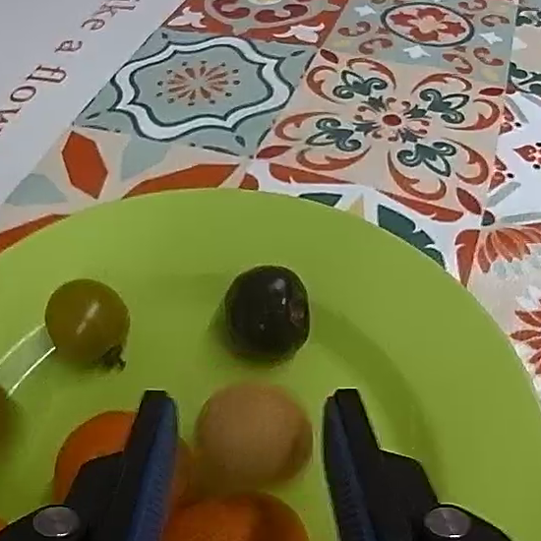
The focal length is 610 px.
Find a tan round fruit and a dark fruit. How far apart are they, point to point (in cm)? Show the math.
Tan round fruit: pixel (254, 434), depth ≈ 15.3 cm
Dark fruit: pixel (266, 301), depth ≈ 18.2 cm
Gap in the image plane ≈ 3.3 cm
Depth gap = 18.2 - 15.3 = 2.9 cm
Total distance = √(gap in the image plane² + depth gap²) = √(3.3² + 2.9²) = 4.4 cm
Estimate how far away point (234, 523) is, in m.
0.127
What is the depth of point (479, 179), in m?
0.241
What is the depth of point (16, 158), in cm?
27.9
